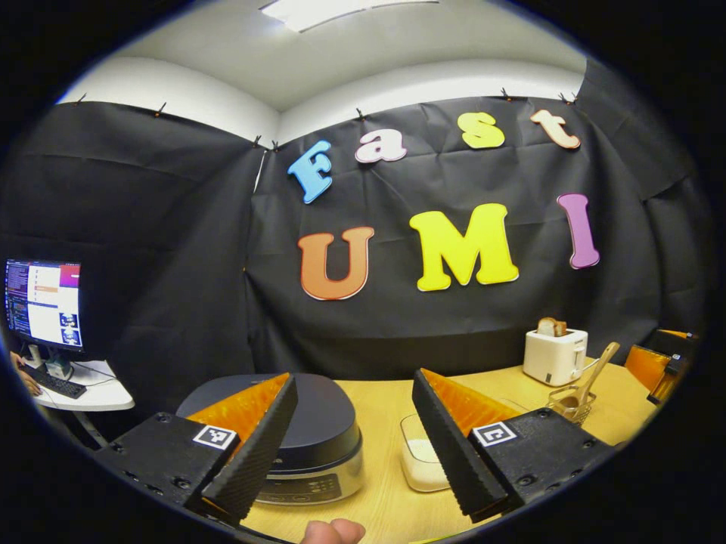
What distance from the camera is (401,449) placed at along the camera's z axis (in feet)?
1.077

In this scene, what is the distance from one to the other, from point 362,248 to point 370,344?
37.4 centimetres

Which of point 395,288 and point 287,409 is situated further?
point 395,288

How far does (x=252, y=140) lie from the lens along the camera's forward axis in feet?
3.389

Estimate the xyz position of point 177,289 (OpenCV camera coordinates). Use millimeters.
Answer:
(-720, 72, 728)

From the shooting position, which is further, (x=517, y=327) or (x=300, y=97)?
(x=300, y=97)

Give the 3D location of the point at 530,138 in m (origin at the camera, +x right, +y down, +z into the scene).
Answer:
(0.620, -0.560, 0.588)

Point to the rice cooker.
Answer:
(314, 442)

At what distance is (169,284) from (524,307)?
1239mm

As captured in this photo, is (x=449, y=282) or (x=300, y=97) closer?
(x=449, y=282)

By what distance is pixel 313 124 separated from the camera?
1.367 m

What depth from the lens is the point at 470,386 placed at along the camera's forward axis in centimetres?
57.4

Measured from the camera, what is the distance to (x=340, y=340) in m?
0.780

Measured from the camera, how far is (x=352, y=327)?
0.778m

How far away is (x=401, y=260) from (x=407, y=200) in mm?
236

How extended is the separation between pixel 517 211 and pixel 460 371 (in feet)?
2.007

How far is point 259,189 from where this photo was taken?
105.0 cm

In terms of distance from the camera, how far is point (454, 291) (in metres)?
0.695
